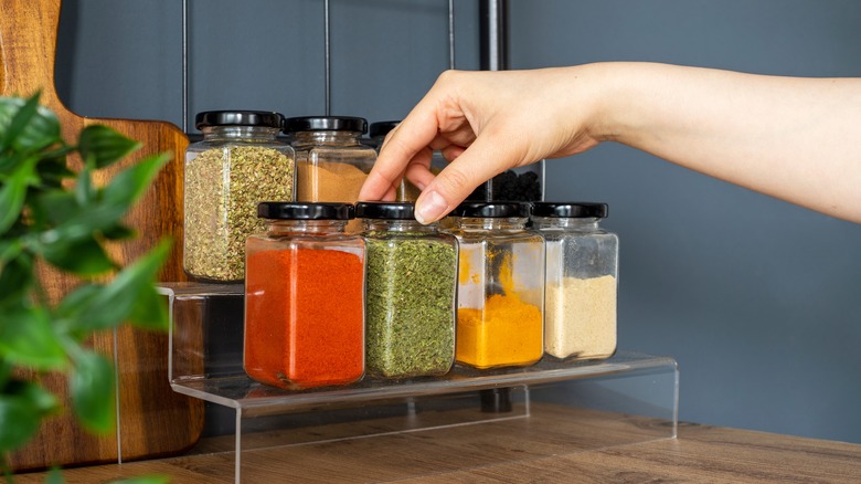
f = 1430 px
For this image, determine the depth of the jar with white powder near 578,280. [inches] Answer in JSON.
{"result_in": 31.8}
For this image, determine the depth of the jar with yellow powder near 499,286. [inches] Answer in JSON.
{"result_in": 30.3}
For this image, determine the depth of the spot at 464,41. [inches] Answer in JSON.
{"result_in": 40.1}
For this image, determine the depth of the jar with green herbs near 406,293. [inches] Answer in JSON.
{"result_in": 28.2}
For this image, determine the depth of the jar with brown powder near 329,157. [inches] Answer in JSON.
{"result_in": 30.4}
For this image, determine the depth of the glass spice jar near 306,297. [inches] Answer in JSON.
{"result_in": 26.8}
